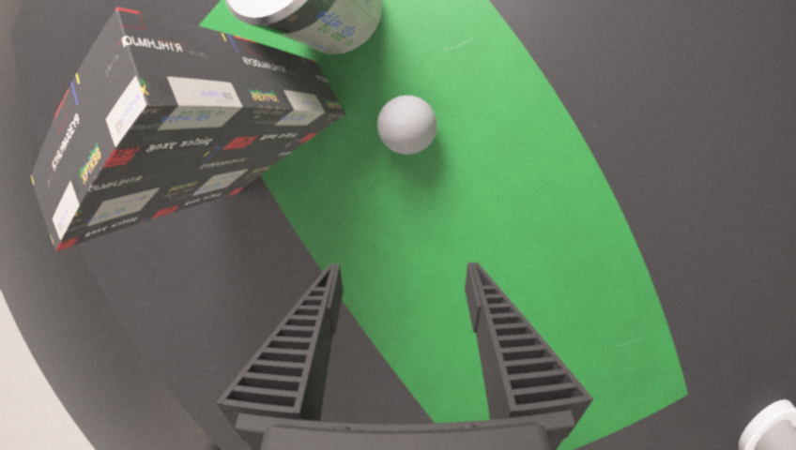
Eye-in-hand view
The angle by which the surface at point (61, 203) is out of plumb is 90 degrees.
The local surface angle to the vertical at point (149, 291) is 90 degrees.
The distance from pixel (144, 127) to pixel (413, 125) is 16.5cm.
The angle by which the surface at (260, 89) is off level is 90 degrees.
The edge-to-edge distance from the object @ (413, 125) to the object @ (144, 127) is 3.6cm.
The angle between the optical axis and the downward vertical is 20 degrees.
